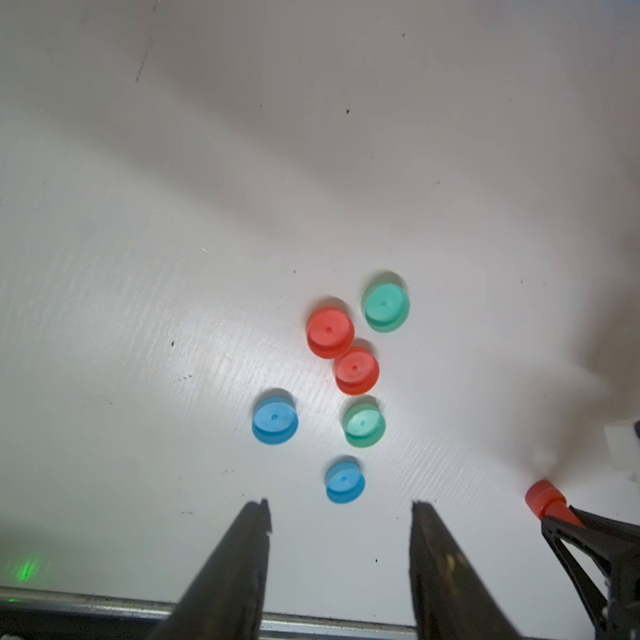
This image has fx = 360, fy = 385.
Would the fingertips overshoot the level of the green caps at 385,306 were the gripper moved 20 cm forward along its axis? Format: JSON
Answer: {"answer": true}
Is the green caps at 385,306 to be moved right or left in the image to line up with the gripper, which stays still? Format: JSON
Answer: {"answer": "left"}
